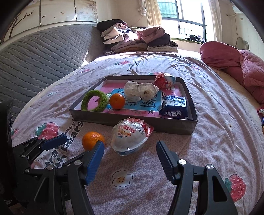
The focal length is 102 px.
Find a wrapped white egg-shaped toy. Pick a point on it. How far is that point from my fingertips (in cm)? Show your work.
Where the fingertips would meet: at (132, 143), depth ≈ 12.9 cm
Wrapped white egg-shaped toy: at (128, 138), depth ≈ 12.7 cm
Forward = object depth - fingertip depth = 12.7 - 12.9 = -0.2 cm
Right of the fingertips ≈ -0.5 cm
Down from the fingertips ≈ -0.8 cm
Distance = sqrt(forward^2 + right^2 + down^2) = sqrt((-0.2)^2 + (-0.5)^2 + (-0.8)^2) = 1.0 cm
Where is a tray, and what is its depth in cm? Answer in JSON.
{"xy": [173, 127], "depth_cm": 17.2}
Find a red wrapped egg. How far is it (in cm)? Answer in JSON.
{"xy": [164, 81], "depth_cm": 27.7}
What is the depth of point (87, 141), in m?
0.151
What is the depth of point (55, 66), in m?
0.603
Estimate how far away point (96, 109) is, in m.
0.220
